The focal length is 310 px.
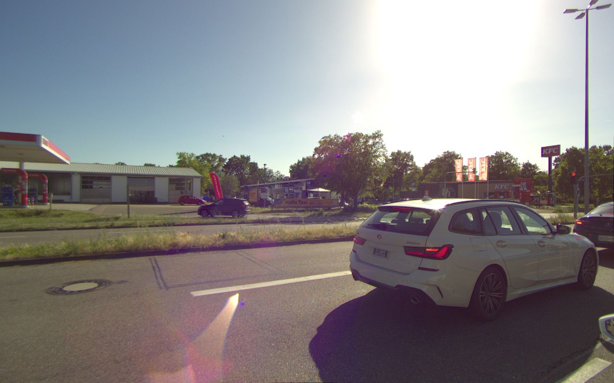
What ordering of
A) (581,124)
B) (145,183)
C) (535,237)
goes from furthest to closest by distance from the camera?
(145,183) → (581,124) → (535,237)

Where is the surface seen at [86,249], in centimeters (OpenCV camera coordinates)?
(-509, 122, 718)

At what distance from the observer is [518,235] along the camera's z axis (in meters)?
4.23

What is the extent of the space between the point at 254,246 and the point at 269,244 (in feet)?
1.69

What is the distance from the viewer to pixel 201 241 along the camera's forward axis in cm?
845

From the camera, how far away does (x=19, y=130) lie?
25573 millimetres

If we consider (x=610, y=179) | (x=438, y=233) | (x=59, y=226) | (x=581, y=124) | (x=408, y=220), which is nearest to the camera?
(x=438, y=233)

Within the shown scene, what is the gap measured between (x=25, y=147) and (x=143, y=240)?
1182 inches

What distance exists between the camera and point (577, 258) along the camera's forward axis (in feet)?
16.8

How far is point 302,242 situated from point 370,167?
24831mm

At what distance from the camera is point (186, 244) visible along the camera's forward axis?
819 cm

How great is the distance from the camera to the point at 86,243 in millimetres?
7320

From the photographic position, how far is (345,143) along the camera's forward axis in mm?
32838

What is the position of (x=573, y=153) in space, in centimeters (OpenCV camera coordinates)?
(4921, -730, 5855)

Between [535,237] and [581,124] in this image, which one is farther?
[581,124]

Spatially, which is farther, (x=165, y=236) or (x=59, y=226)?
(x=59, y=226)

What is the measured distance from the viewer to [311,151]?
32.2 metres

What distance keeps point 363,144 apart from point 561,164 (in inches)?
2004

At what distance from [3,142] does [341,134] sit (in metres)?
30.1

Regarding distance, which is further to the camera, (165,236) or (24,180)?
(24,180)

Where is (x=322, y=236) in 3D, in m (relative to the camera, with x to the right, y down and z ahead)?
(0.44, 1.32, 10.19)

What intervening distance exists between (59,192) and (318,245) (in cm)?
5152

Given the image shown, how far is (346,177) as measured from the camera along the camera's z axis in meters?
30.7
